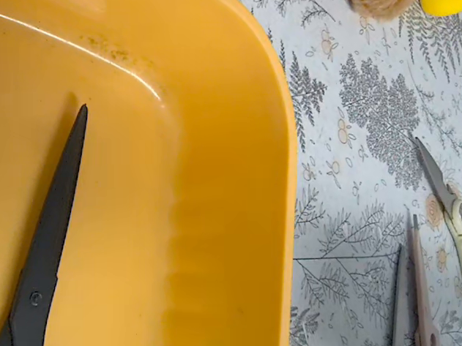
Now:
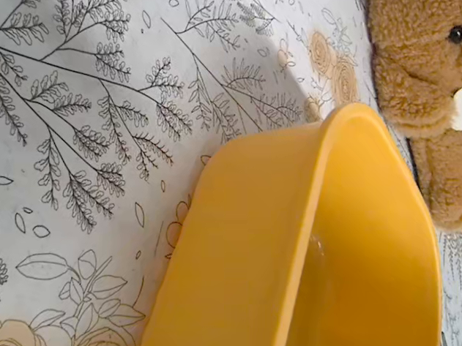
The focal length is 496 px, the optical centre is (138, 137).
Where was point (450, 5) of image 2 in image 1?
out of view
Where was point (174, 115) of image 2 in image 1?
out of view
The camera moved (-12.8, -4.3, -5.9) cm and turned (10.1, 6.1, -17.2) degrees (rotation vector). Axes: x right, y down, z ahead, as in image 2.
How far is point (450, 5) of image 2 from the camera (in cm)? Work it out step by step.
Match in image 1: out of view, so can't triangulate
Depth by eye ≈ 34.1 cm
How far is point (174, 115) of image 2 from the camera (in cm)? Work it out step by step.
Match in image 1: out of view, so can't triangulate
Depth by eye ≈ 22.0 cm
